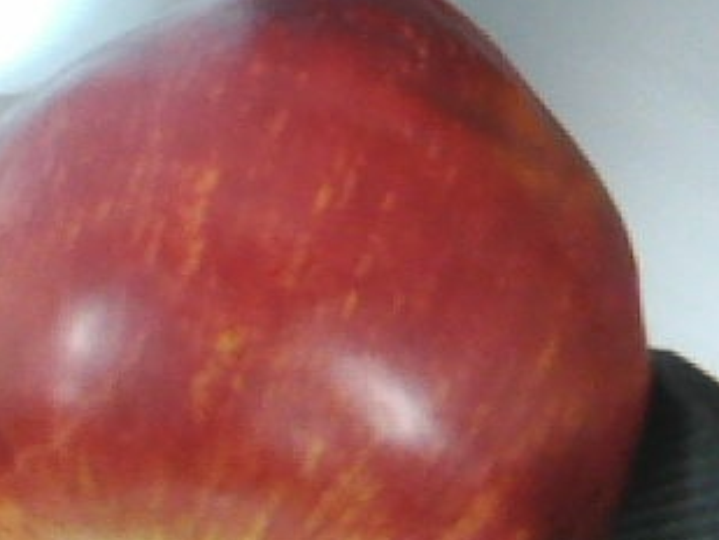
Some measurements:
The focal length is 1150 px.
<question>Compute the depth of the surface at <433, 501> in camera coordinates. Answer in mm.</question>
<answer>Looks like 96 millimeters.</answer>
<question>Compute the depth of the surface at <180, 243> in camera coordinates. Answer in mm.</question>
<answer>Looks like 95 millimeters.</answer>
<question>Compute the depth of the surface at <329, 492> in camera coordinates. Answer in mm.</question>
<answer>Looks like 94 millimeters.</answer>
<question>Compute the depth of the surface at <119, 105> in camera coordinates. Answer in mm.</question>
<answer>Looks like 103 millimeters.</answer>
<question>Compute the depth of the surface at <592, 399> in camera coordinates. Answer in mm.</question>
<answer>Looks like 104 millimeters.</answer>
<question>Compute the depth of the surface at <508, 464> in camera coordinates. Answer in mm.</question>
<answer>Looks like 99 millimeters.</answer>
